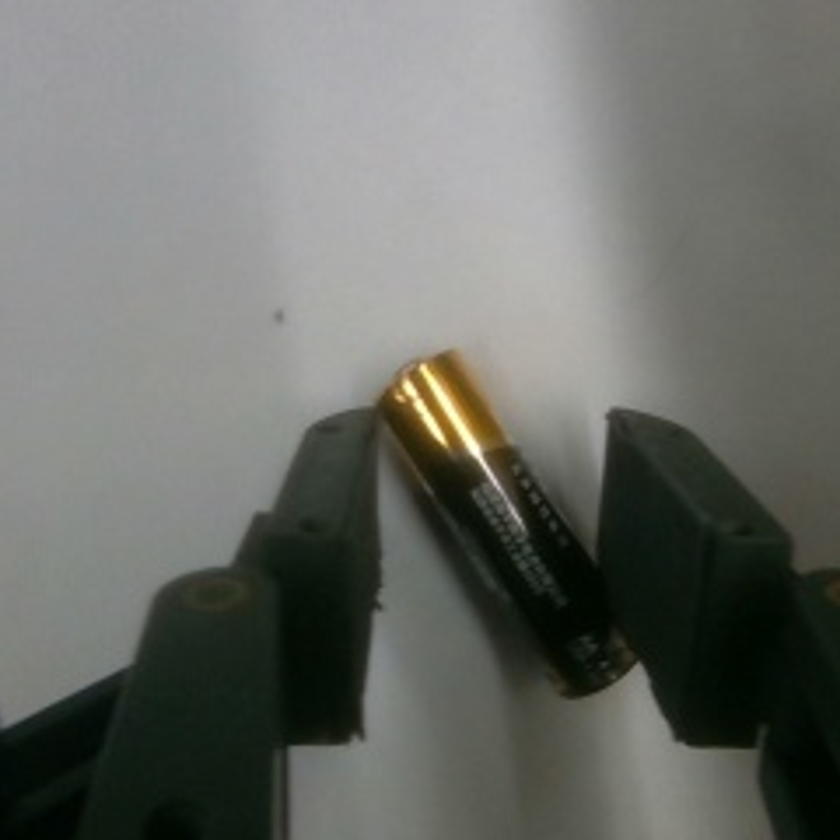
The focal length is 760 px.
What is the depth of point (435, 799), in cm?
10.9
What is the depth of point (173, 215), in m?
0.112
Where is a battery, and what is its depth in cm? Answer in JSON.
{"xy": [505, 526], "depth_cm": 10.0}
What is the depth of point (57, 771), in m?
0.061
